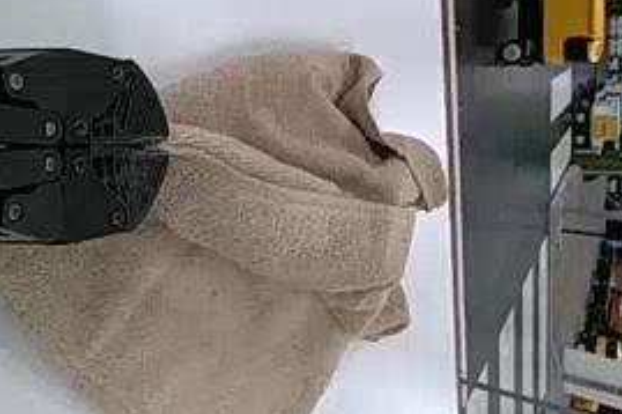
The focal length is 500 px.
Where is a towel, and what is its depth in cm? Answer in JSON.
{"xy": [197, 315], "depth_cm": 28.9}
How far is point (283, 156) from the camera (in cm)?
31.0
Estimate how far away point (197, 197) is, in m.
0.27
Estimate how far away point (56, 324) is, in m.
0.23
